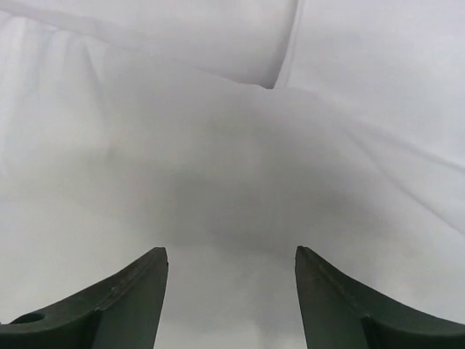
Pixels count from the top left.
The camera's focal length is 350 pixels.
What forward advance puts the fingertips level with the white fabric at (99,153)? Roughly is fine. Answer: 6 centimeters.
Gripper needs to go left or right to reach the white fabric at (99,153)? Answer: Left.
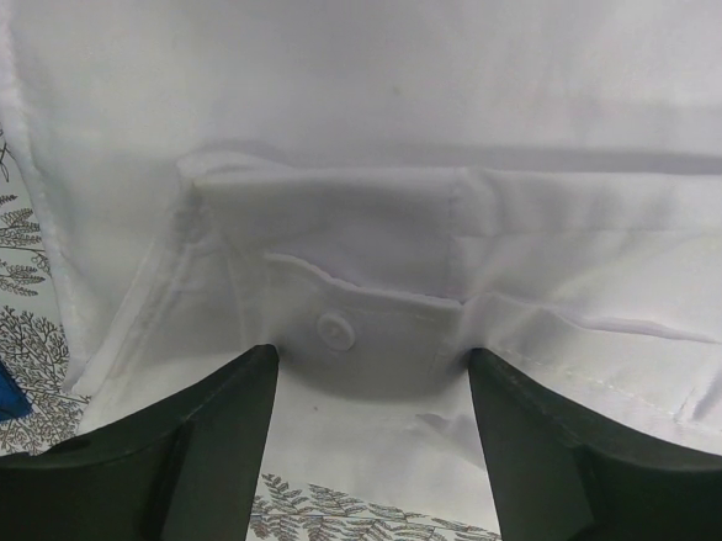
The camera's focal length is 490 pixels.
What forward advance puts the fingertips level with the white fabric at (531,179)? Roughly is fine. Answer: 2 centimeters.
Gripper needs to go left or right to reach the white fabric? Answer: Right.
